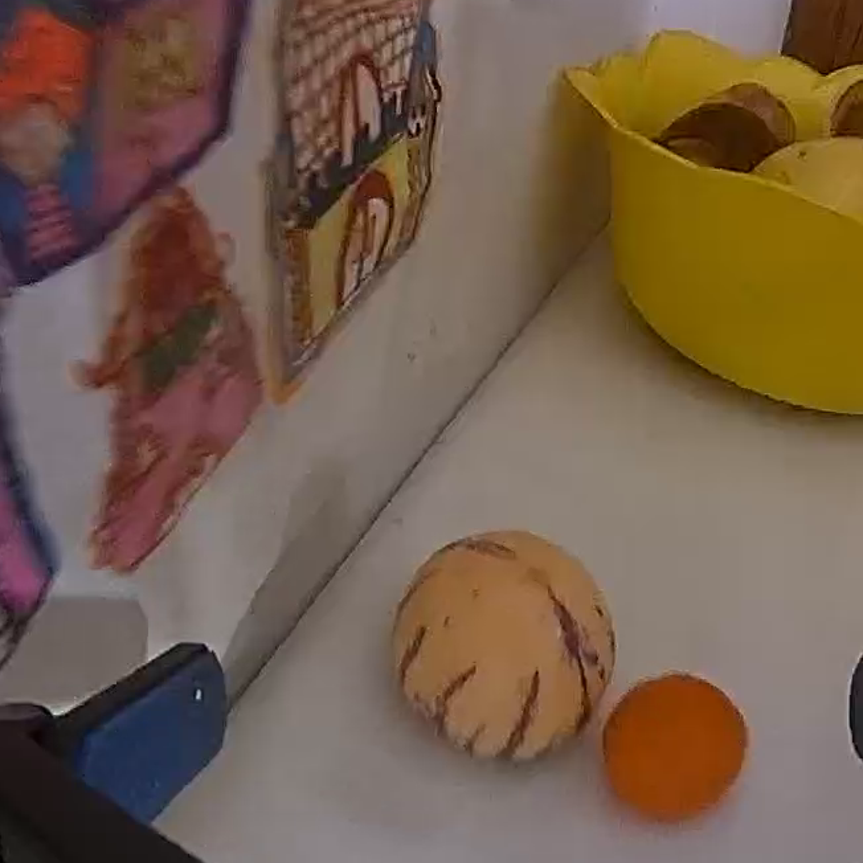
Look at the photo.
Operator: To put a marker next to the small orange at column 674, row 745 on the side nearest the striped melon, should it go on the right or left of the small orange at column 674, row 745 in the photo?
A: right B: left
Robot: B: left
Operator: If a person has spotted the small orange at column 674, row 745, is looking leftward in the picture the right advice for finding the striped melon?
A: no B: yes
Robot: B: yes
